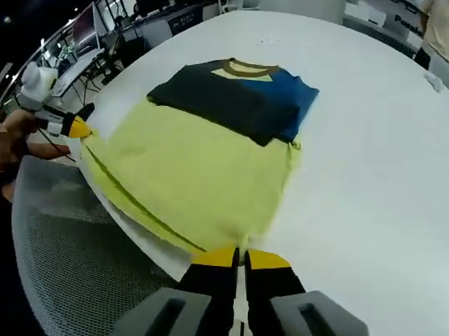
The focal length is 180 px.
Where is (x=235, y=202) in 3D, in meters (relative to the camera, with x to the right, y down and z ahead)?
(0.013, 0.041, 0.206)

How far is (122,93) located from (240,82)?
35.2 cm

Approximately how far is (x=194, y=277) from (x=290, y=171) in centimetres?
18.6

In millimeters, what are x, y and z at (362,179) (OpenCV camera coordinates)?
(194, 17, 193)

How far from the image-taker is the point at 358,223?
0.549 ft

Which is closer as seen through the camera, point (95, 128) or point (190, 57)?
point (95, 128)

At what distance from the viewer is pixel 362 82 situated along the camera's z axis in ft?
0.952

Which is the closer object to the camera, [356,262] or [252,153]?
[356,262]

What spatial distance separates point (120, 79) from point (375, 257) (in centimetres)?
80.4

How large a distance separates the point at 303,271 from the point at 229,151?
0.181 m

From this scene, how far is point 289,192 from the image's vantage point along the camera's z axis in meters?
0.207

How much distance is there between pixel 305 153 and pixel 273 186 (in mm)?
72

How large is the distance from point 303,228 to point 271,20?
0.875 meters

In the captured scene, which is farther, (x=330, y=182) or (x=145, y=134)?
(x=145, y=134)

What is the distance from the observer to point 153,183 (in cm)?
23.7

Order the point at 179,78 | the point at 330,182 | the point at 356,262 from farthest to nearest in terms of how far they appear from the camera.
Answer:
1. the point at 179,78
2. the point at 330,182
3. the point at 356,262

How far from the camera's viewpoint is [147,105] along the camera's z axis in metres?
0.348

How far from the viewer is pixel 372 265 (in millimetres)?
134

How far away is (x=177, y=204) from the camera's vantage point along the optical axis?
0.214 m

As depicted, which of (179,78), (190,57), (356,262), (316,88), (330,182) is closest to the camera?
(356,262)

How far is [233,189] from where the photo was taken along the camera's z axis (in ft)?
0.704

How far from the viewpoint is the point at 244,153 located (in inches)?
9.39

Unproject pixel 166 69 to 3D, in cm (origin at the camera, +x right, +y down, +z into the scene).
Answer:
(-17.6, -29.2, 44.3)
